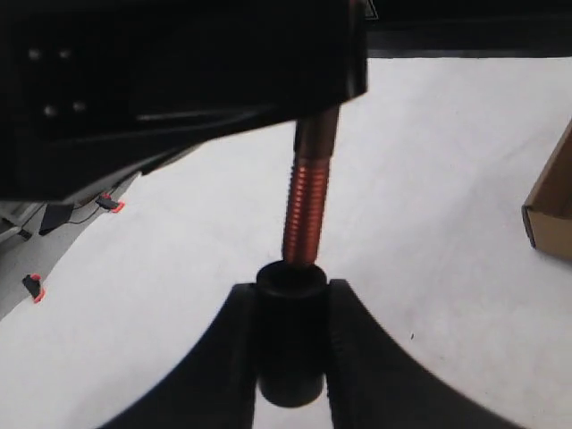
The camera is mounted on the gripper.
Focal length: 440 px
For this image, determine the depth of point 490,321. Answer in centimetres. About 29.3 centimetres from the camera.
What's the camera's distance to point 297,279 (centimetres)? 10.8 centimetres.
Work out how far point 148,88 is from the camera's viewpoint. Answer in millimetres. That's 85 millimetres.
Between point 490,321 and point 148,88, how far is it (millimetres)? That's roughly 282 millimetres.
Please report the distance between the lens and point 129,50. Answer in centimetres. 8.2 centimetres from the camera.
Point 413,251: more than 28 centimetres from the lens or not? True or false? True
